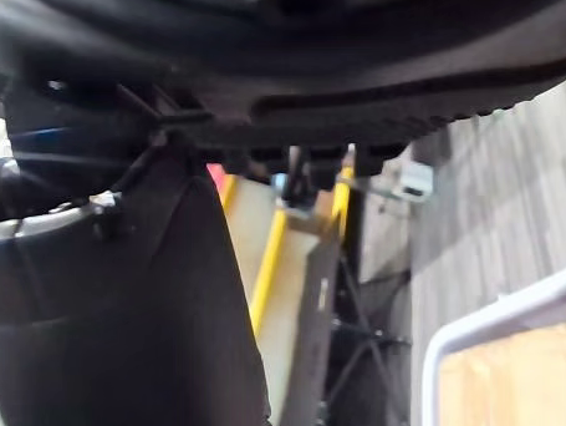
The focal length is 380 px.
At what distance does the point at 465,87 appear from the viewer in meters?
0.063

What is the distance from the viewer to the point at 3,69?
0.189 ft

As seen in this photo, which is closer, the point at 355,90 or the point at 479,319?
the point at 355,90

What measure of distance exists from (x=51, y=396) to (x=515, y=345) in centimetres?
28.2

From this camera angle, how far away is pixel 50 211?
6.8 centimetres

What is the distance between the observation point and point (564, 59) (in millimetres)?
61

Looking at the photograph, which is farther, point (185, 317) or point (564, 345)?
point (564, 345)

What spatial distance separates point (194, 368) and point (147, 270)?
0.073ft

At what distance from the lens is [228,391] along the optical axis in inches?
3.07

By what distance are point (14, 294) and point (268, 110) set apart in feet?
0.170

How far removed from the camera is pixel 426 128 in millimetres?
77

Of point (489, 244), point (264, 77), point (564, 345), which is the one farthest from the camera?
point (489, 244)

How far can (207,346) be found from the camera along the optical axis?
0.243 feet

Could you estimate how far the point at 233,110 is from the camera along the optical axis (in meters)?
0.063

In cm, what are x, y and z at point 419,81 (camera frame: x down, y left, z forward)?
(-2.1, -2.2, 6.1)

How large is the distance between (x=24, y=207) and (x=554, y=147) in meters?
1.182

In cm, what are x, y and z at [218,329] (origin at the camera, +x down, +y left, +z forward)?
(2.4, 1.3, 7.7)

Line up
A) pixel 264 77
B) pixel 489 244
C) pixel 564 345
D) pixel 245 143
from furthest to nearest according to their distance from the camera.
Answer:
pixel 489 244
pixel 564 345
pixel 245 143
pixel 264 77

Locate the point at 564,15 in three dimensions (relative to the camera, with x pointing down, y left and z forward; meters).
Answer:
(-0.027, -0.038, 0.052)

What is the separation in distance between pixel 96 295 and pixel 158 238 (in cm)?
1.4

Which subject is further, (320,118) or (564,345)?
(564,345)

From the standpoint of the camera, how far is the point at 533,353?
0.247 meters
